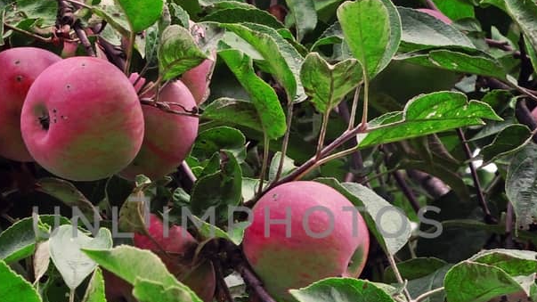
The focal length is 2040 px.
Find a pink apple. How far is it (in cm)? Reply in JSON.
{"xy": [82, 119], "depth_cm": 115.1}
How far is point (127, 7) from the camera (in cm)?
114.1
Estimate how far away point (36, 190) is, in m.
1.319
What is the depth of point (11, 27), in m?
1.219
